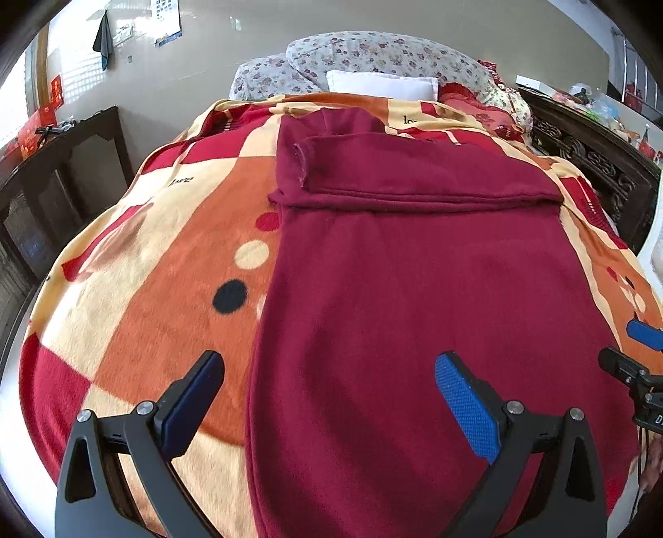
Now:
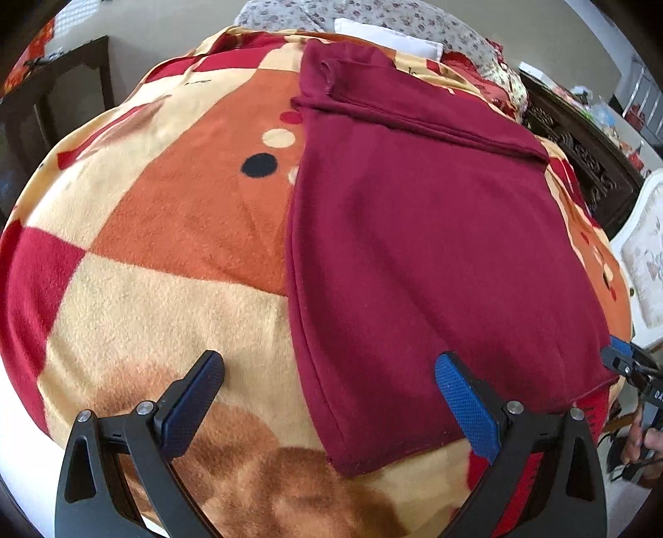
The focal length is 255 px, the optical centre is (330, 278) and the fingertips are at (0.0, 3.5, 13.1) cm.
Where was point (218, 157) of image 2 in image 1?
[192, 288]
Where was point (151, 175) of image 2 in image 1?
[135, 310]
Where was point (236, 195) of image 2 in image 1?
[206, 337]
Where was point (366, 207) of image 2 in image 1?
[334, 341]
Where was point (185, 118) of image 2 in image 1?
[165, 235]
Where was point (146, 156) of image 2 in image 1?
[131, 286]
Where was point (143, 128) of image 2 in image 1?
[129, 248]
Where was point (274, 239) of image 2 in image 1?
[238, 390]
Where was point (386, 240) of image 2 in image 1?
[353, 382]
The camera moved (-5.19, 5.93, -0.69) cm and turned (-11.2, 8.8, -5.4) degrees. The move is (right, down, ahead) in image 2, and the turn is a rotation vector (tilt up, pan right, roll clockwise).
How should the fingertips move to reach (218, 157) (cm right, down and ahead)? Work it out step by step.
In image 1: (192, 288)
Lens distortion: significant, but it mostly cancels in the depth
With the camera's turn undone = (192, 288) rotated by (11.2, -8.8, 5.4) degrees = (135, 219)
Parallax in x = 135 − 218 = -83 px
Pixels from centre = 135 − 330 = -195 px
Depth = (focal length × move right − pixels from centre × move ahead) / parallax = (255 × (-5.19) − (-195) × (-0.69)) / (-83) = (-1323.45 − 134.55) / (-83) = -1458 / (-83) = 17.6 cm
Right of the camera ≈ -9.0 cm
Down from the camera ≈ -9.9 cm
Offset = (right, down, depth) − fingertips = (-9.0, -9.9, 17.6) − (0.0, 3.5, 13.1) = (-9.0, -13.4, 4.5) cm
Between the fingers? no
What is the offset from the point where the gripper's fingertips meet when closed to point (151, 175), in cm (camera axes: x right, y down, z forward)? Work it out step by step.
In image 1: (135, 310)
Lens distortion: too large to triangulate
Estimated depth ≈ 14.9 cm
Right of the camera ≈ -13.7 cm
Down from the camera ≈ -7.9 cm
Offset = (right, down, depth) − fingertips = (-13.7, -7.9, 14.9) − (0.0, 3.5, 13.1) = (-13.7, -11.4, 1.8) cm
Between the fingers? no
